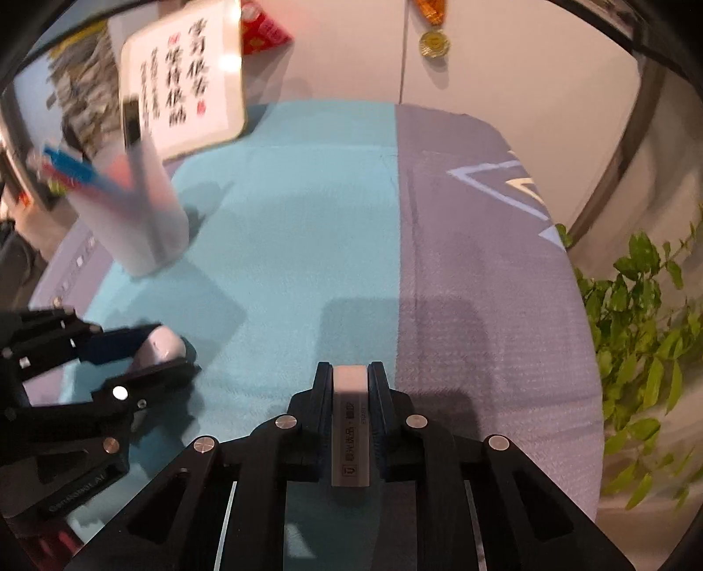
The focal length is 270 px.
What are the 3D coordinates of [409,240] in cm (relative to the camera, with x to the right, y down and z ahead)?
(4.1, -4.1, 17.9)

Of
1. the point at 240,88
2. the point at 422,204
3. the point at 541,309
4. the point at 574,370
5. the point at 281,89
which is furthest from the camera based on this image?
the point at 281,89

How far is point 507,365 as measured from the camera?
0.130 m

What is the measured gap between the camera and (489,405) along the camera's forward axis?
0.119 meters

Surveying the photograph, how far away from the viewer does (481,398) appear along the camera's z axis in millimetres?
122

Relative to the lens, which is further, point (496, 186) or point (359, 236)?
point (496, 186)

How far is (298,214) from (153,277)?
4.88 inches

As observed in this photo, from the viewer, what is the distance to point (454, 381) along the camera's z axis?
0.419 ft

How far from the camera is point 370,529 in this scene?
90 millimetres

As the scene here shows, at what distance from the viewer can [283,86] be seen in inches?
18.07

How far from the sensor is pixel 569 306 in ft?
0.488

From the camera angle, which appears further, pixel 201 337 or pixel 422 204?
pixel 422 204

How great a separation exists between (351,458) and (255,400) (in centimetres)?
5.6

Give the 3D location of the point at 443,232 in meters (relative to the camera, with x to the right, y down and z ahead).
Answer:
(0.068, -0.049, 0.183)

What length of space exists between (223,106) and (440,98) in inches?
16.71

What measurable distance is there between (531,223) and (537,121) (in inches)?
17.23

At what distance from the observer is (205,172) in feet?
0.782

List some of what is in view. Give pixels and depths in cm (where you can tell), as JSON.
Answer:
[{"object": "framed calligraphy board", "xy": [189, 88]}, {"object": "correction tape", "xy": [162, 345], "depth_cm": 11.7}, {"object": "green plant", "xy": [650, 333]}, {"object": "white eraser", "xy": [350, 421], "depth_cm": 10.4}, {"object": "pen cup", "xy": [140, 219], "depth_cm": 12.9}]
